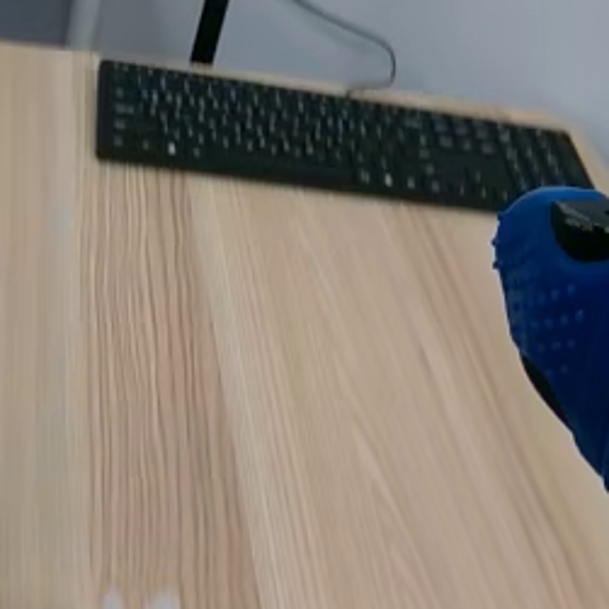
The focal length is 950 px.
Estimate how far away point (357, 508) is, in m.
0.506
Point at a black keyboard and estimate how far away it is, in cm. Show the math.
Pixel: (168, 120)
Edges: (97, 109), (587, 175)
Span in pixels = sqrt((587 - 97)^2 + (175 - 109)^2) = 494 px
Actual span ≈ 40.6 cm
Distance from the camera = focal length * actual span / span in pixels = 950 * 40.6 / 494 = 78.1 cm
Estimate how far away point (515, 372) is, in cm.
60.9
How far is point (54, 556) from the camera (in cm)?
44.8
